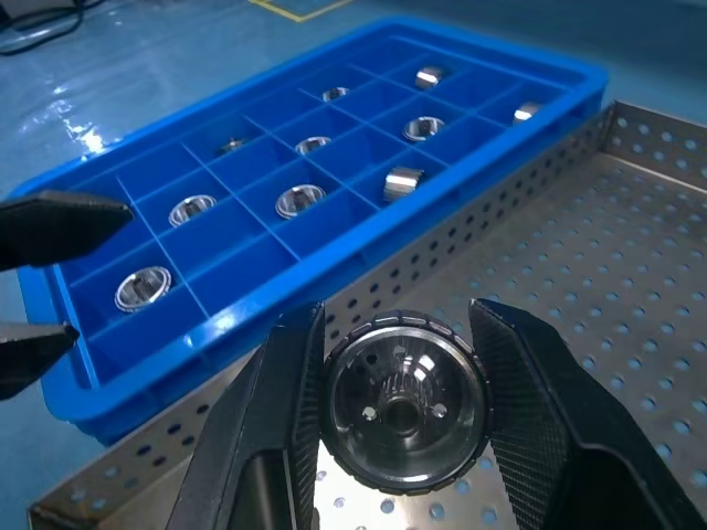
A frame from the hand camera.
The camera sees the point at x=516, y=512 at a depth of 8 cm.
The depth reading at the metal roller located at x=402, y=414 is 8 cm.
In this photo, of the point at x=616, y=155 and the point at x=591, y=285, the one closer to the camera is the point at x=591, y=285.
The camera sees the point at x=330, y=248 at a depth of 23 cm.
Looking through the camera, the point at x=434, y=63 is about 39 cm away.
